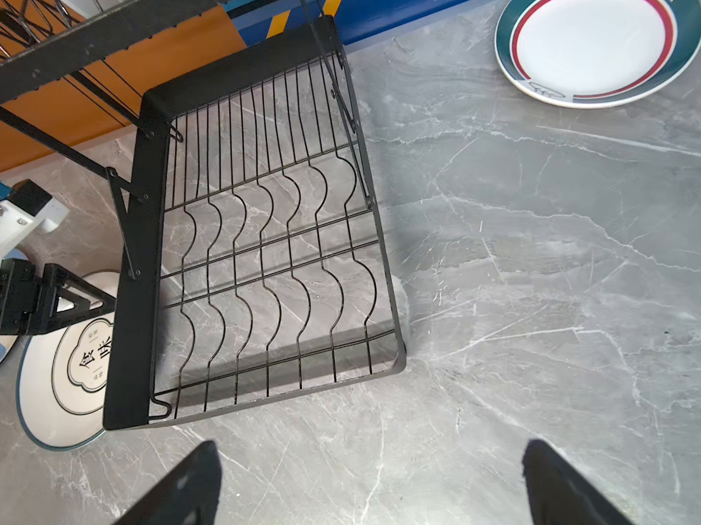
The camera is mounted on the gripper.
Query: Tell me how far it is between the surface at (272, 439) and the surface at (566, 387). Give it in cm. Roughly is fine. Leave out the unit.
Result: 28
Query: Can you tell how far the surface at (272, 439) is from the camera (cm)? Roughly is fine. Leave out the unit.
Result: 35
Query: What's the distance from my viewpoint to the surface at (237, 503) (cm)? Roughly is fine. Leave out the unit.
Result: 34
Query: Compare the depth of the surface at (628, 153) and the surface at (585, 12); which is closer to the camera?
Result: surface at (628, 153)
